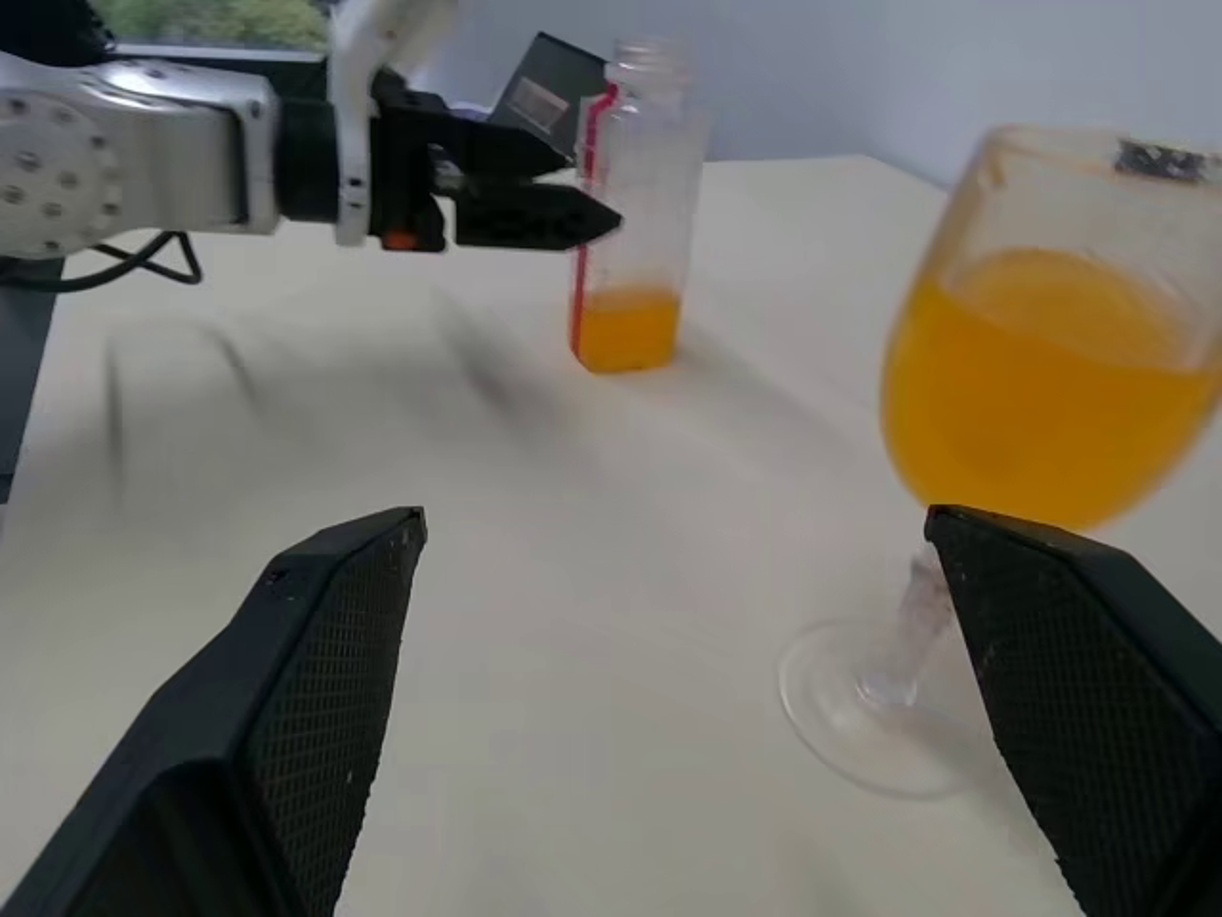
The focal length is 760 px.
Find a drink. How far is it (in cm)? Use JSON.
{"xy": [625, 325], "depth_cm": 41.2}
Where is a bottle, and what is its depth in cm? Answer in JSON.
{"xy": [642, 134], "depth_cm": 35.0}
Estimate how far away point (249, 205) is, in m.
0.310
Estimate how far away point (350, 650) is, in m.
0.074
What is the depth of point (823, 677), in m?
0.269
